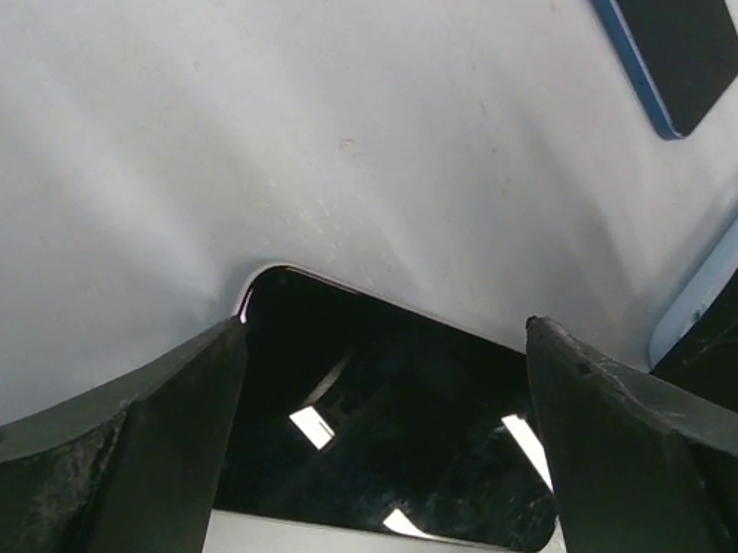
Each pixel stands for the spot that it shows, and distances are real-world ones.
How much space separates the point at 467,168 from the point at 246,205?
8.0 cm

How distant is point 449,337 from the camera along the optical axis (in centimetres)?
19.3

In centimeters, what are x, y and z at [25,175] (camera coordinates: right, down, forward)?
(-8.2, -2.4, 13.9)

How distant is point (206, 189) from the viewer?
159 mm

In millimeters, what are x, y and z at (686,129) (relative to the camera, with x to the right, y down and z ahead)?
(141, -65, 249)

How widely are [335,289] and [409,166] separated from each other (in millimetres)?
49

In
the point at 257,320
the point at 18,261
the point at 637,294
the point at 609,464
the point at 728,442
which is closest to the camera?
the point at 728,442

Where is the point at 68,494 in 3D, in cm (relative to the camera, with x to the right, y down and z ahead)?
(-3.6, 2.6, 7.2)

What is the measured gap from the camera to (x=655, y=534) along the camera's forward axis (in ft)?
0.252

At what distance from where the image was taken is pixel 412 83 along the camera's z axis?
0.189 metres

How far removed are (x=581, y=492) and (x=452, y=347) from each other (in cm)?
9.1

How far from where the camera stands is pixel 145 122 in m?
0.151

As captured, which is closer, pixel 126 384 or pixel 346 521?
pixel 126 384

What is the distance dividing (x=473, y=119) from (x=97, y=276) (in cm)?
13.0

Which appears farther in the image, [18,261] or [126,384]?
[18,261]

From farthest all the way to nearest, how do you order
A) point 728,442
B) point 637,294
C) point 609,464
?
1. point 637,294
2. point 609,464
3. point 728,442

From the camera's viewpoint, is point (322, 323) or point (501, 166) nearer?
point (322, 323)

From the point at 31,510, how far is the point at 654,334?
9.77 inches

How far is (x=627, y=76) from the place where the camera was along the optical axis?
0.781ft

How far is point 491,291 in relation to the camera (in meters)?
0.208

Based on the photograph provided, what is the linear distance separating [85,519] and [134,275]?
0.086 m

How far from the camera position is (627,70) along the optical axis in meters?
0.238

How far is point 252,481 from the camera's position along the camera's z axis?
0.167 m
